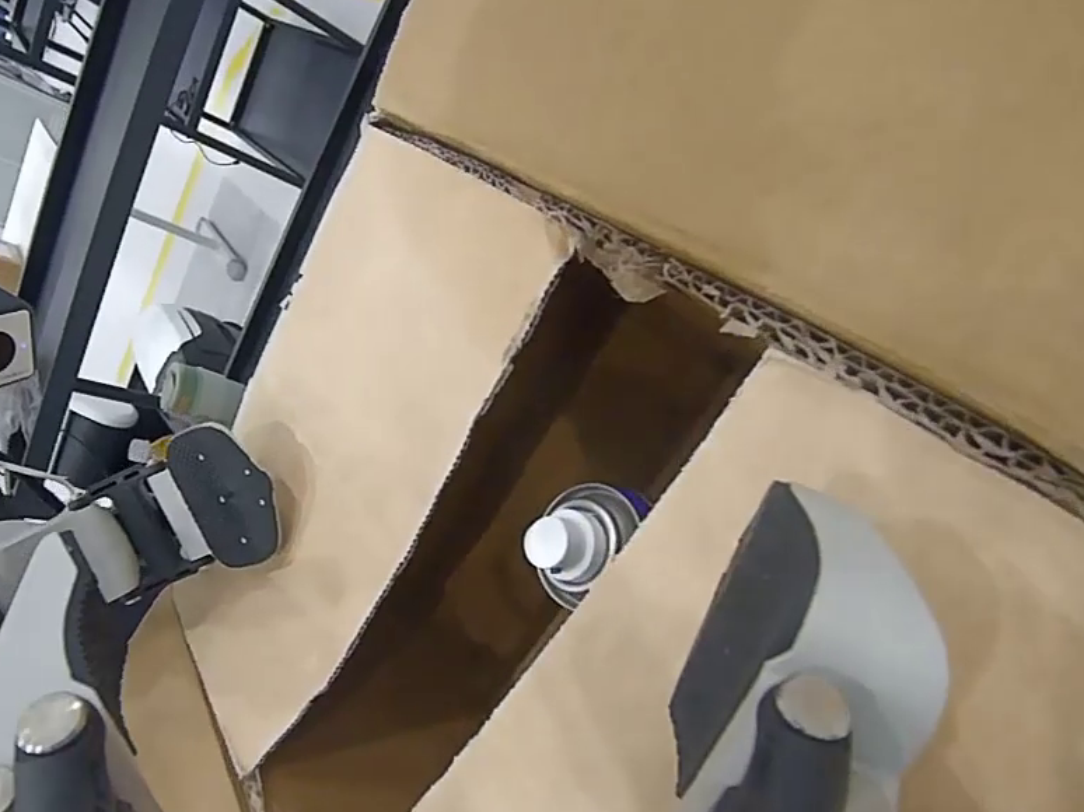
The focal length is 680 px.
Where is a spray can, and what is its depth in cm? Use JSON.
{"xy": [587, 524], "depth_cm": 20.9}
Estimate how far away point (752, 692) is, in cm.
7.7
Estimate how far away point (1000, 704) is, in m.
0.09
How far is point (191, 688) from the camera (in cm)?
29.4
